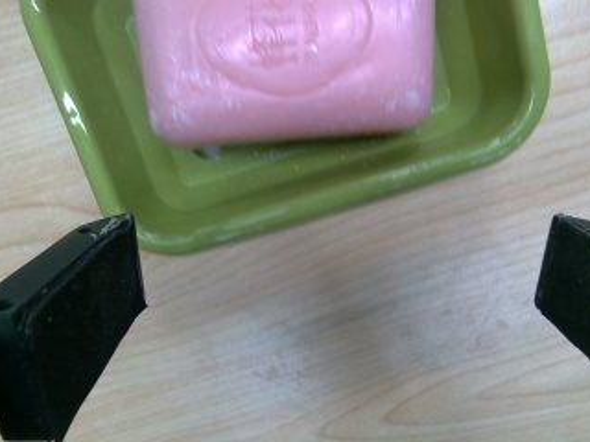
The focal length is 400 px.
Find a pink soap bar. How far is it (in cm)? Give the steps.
Location: (268, 69)
Edges: (144, 73), (432, 73)
Span in pixels = 432 - 144 = 288 px
Real span: about 7.3 cm
Depth = focal length * real span / span in pixels = 400 * 7.3 / 288 = 10.1 cm
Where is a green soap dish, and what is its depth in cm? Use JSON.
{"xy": [211, 199], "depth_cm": 13.6}
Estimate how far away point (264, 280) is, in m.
0.156
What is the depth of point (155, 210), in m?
0.126
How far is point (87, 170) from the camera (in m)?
0.113
